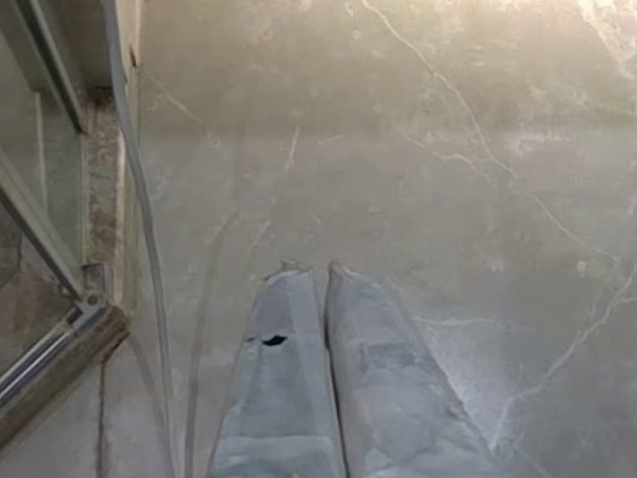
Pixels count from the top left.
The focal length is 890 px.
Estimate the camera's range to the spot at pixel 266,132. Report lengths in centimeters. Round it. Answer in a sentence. The distance from the camera to the spot at pixel 266,132 is 71 cm.
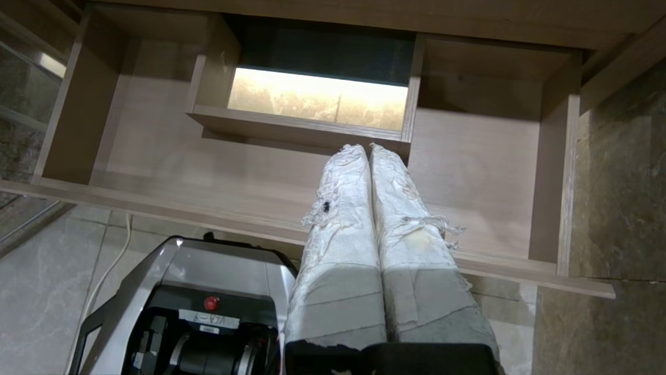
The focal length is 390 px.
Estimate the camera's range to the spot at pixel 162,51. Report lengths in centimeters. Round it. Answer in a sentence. The distance from the camera to the spot at pixel 162,51 is 87 cm.
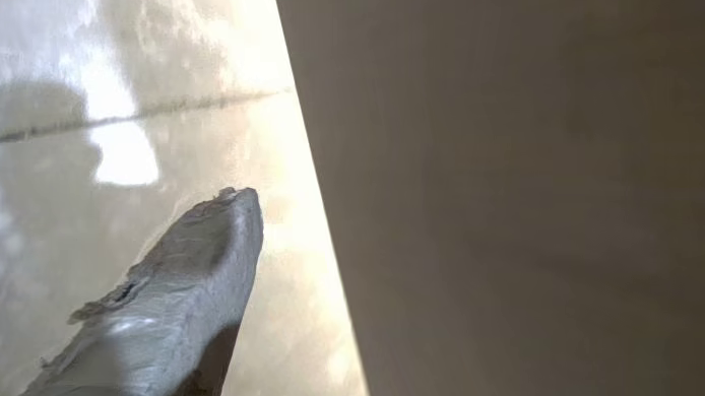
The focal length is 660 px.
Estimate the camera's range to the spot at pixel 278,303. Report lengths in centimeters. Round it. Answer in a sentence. The distance from the camera to the spot at pixel 278,303 is 53 cm.
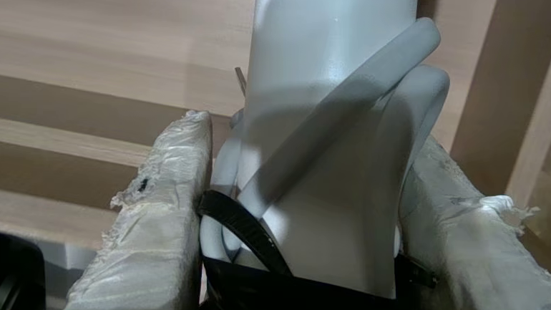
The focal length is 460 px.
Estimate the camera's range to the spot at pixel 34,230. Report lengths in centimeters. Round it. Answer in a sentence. The distance from the camera to the spot at pixel 34,230 is 27 cm.
